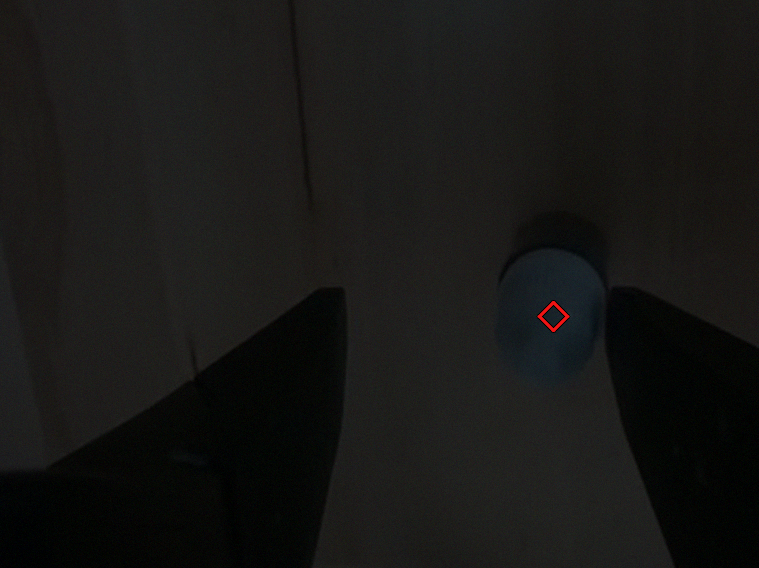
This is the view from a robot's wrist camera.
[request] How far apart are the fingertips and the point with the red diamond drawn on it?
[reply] The point with the red diamond drawn on it sits 1.0 cm from the gripper's fingertips.
